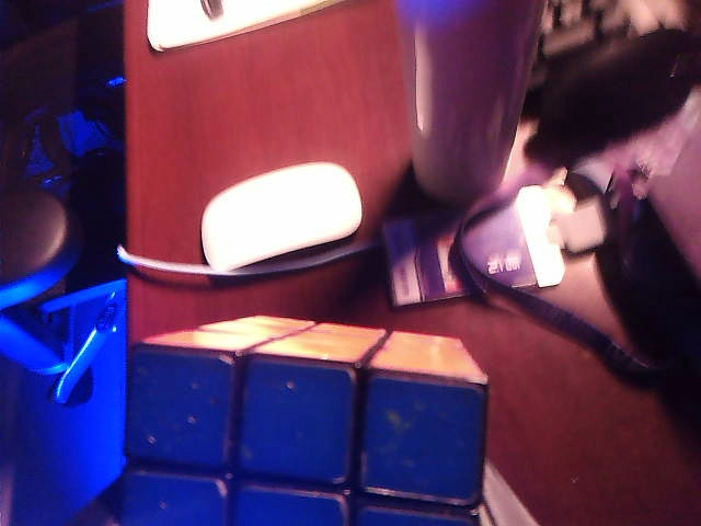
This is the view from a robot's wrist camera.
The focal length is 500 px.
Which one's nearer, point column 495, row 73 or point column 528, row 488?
point column 495, row 73
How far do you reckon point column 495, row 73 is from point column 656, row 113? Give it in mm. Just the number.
159
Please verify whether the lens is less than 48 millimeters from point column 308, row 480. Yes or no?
no
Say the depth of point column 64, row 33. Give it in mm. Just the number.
900
